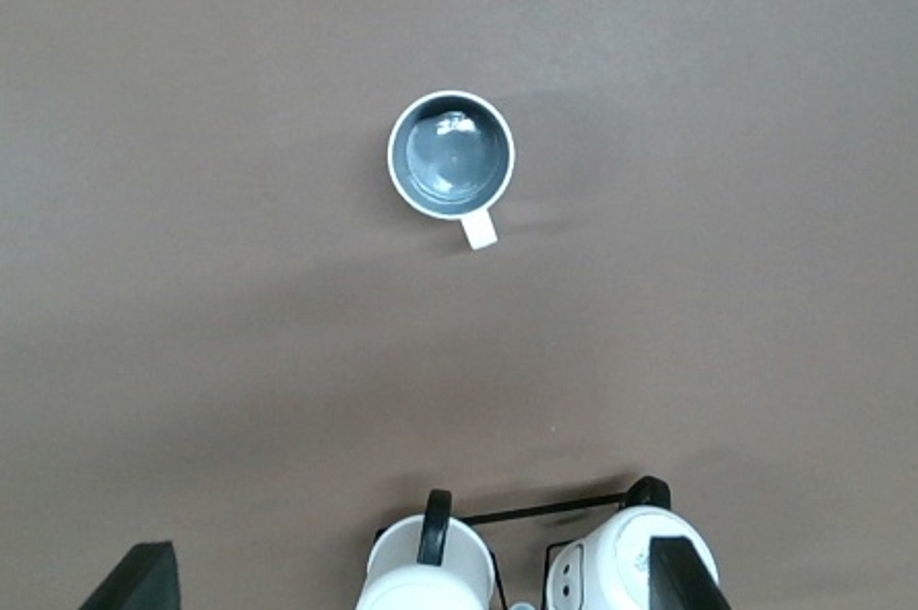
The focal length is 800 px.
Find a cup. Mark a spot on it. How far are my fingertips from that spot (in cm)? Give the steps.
Where the fingertips would meet: at (414, 553), depth ≈ 16.4 cm
Cup: at (450, 145), depth ≈ 59.4 cm
Forward = object depth - fingertip depth = 59.4 - 16.4 = 43.0 cm
Right of the fingertips ≈ -0.2 cm
Down from the fingertips ≈ -14.7 cm
Distance = √(forward² + right² + down²) = √(43.0² + (-0.2)² + (-14.7)²) = 45.4 cm
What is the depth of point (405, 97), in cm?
60.2
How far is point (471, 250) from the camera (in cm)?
61.9
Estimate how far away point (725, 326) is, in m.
0.62
